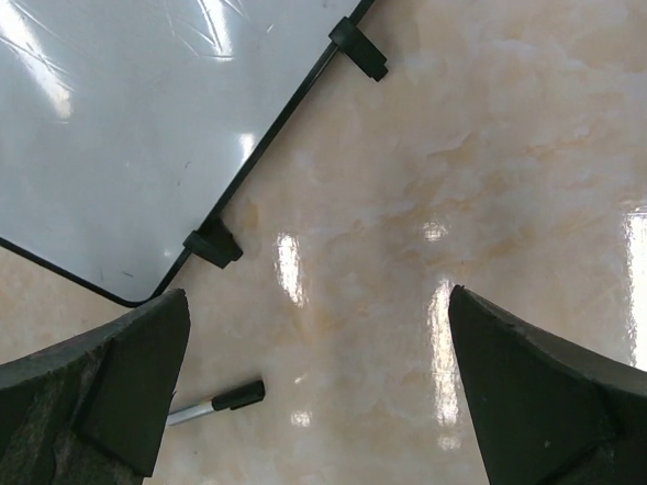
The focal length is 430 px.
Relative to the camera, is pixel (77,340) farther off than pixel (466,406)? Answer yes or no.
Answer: No
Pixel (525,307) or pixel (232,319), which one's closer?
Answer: Pixel (525,307)
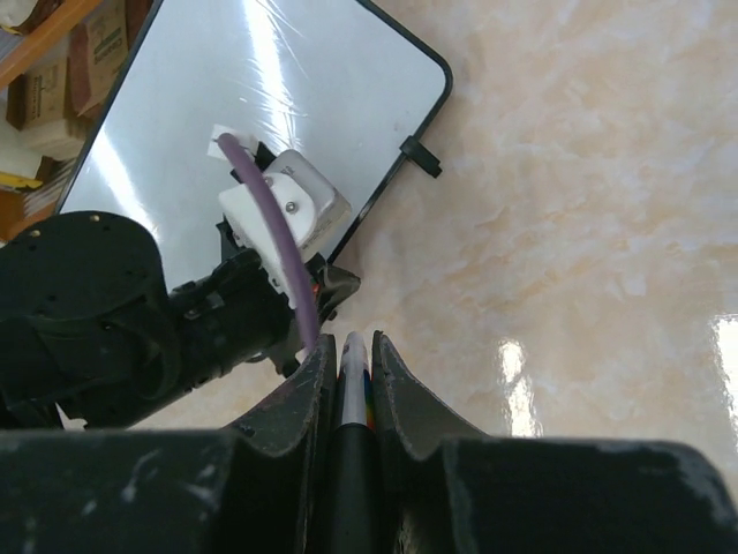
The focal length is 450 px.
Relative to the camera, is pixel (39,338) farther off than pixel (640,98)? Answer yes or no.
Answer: No
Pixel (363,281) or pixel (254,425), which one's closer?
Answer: Pixel (254,425)
